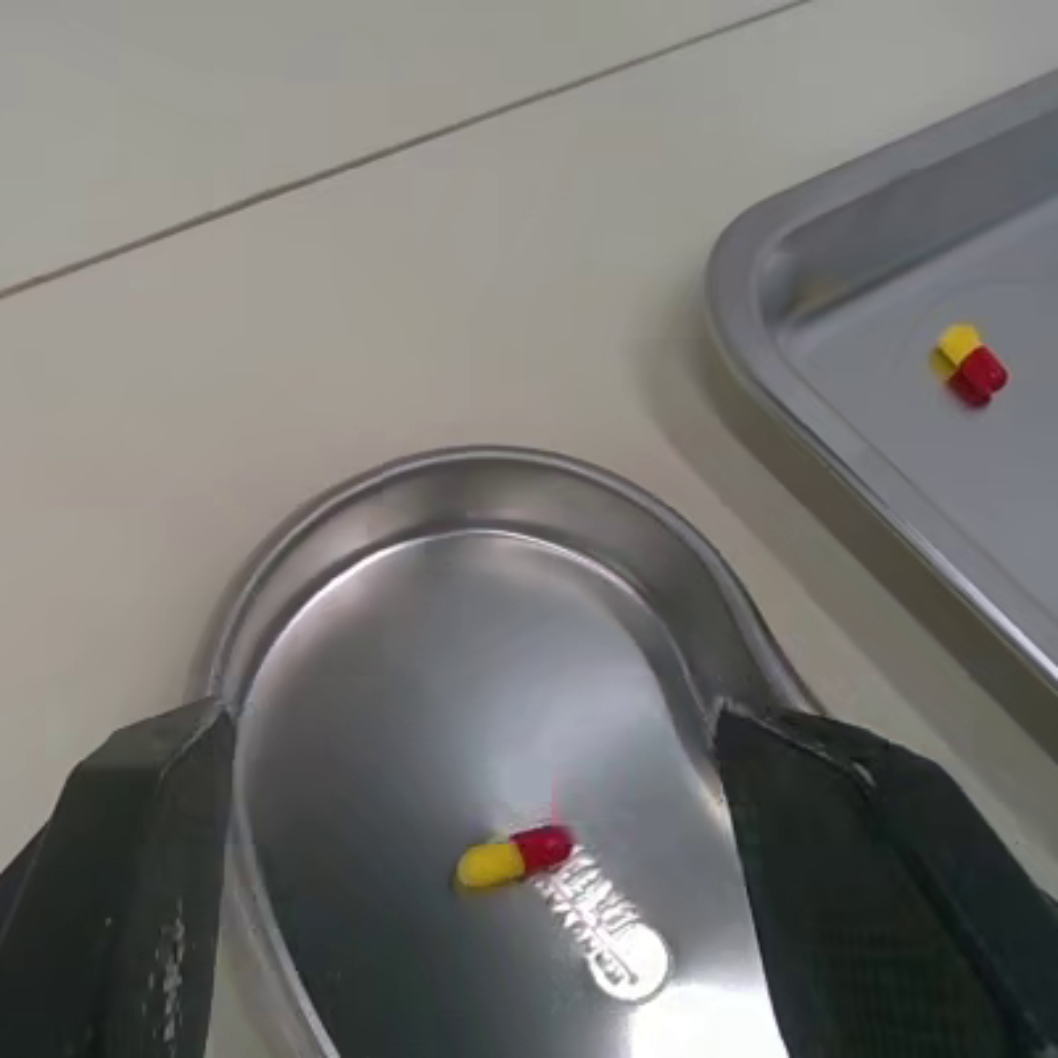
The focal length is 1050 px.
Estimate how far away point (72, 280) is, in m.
0.26
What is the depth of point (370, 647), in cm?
20.6
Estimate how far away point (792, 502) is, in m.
0.23
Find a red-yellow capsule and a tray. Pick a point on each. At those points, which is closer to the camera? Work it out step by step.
Red-yellow capsule: at (502, 858), depth ≈ 19.1 cm
Tray: at (1054, 217), depth ≈ 28.9 cm
Depths: 19.1 < 28.9
Closer: red-yellow capsule
